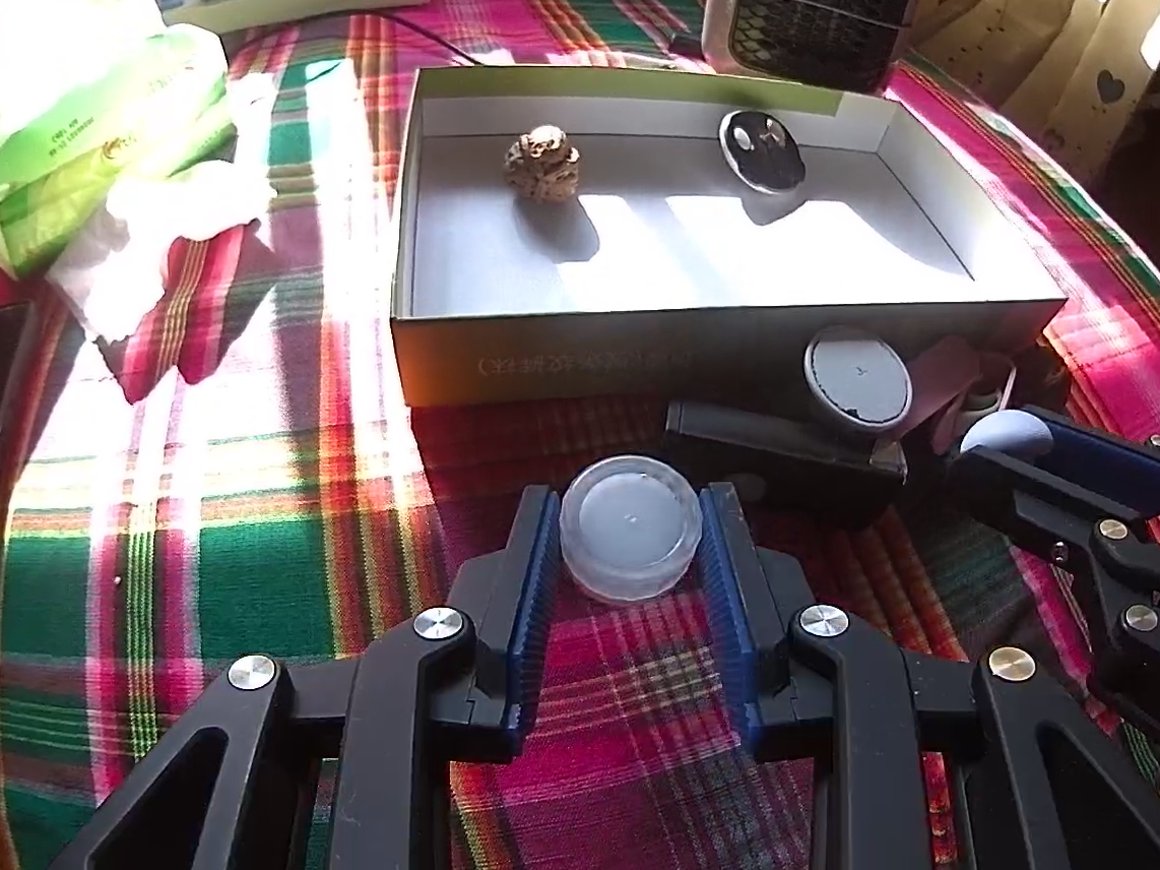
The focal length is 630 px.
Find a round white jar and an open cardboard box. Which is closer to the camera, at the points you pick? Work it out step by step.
Round white jar: at (631, 540), depth ≈ 11.1 cm
Open cardboard box: at (707, 351), depth ≈ 17.3 cm
Depths: 11.1 < 17.3
Closer to the camera: round white jar
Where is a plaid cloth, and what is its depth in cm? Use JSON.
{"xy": [218, 503], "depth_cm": 13.8}
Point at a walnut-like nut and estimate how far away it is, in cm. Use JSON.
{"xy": [541, 163], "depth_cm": 21.6}
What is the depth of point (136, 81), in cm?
19.8
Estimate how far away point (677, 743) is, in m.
0.122
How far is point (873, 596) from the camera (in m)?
0.152
